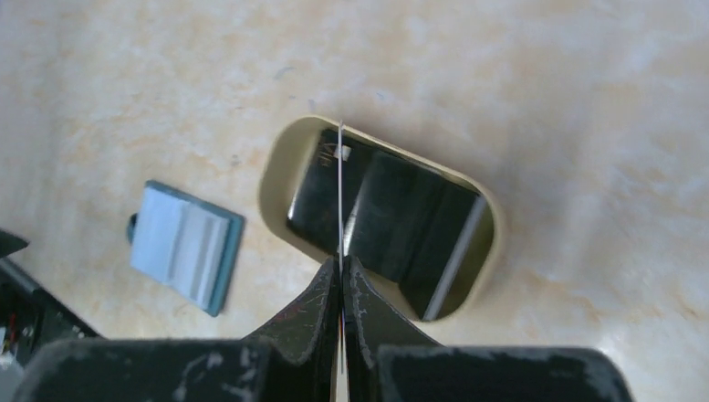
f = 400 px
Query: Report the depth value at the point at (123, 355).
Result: 32 mm.
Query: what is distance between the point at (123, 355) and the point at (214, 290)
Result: 383 mm.
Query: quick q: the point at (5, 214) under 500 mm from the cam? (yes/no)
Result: No.
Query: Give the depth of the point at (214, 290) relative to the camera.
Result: 388 mm.
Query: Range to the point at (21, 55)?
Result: 646 mm.
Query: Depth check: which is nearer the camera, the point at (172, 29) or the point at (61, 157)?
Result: The point at (172, 29).
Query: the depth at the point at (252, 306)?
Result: 377 mm.
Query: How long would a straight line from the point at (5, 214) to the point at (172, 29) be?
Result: 468 mm.
